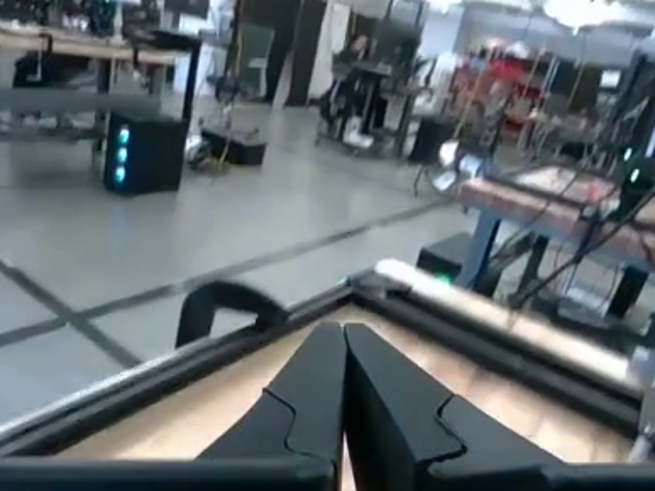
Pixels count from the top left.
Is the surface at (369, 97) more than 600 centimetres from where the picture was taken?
no
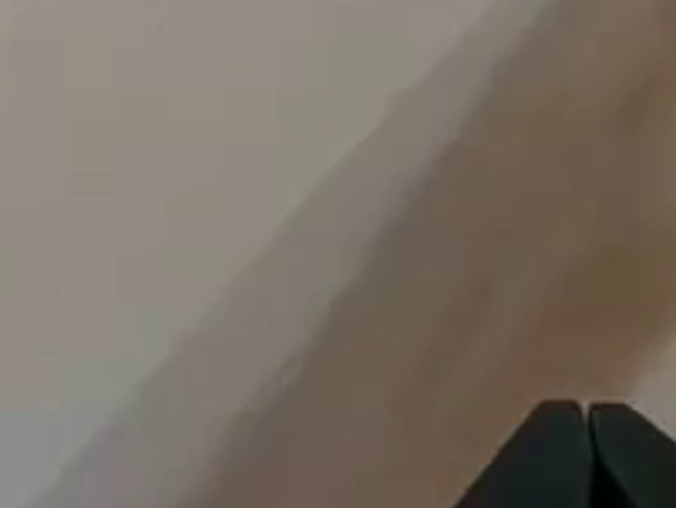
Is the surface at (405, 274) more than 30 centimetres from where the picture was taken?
no
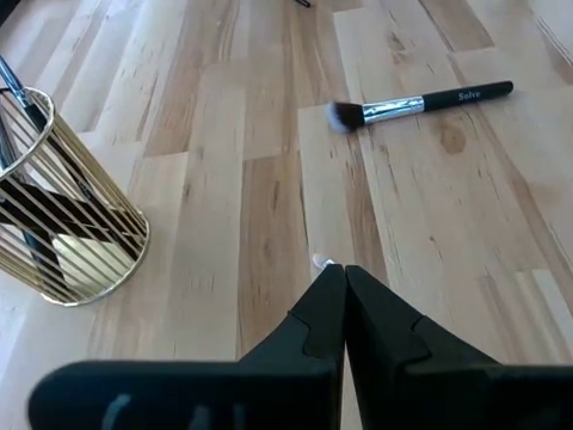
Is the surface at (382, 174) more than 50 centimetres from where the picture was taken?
no
